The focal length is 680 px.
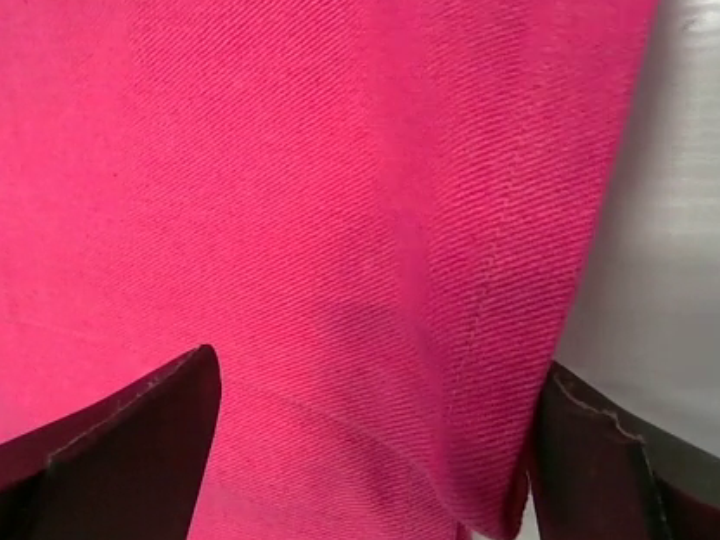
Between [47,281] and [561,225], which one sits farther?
[47,281]

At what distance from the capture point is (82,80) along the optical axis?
220 millimetres

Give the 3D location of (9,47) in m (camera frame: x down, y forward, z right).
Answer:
(-0.074, 0.233, -0.117)

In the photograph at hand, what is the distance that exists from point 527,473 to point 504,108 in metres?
0.076

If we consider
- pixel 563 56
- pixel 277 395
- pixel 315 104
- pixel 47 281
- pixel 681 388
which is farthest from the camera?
pixel 47 281

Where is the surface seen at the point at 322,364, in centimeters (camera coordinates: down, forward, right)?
(2.8, 20.0, -1.1)

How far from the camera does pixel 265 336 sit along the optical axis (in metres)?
0.208

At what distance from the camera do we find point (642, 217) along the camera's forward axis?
0.146 m

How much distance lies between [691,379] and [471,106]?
80 mm

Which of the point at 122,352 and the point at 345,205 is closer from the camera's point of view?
the point at 345,205

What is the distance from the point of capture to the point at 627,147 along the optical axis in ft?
0.471

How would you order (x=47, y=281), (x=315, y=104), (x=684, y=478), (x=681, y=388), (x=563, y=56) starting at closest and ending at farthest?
(x=684, y=478) → (x=563, y=56) → (x=681, y=388) → (x=315, y=104) → (x=47, y=281)

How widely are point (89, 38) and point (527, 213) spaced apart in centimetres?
15.4

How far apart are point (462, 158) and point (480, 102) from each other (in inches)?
0.45

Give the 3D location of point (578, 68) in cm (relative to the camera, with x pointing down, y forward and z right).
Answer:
(-3.7, 12.5, 4.1)

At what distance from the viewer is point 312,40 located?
0.174 meters

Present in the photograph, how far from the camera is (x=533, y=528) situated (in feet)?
0.604

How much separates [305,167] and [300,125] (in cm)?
1.1

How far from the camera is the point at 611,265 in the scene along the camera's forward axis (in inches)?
5.99

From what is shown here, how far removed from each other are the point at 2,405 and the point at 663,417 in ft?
0.897

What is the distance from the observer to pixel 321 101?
0.582 ft

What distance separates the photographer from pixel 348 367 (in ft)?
0.638
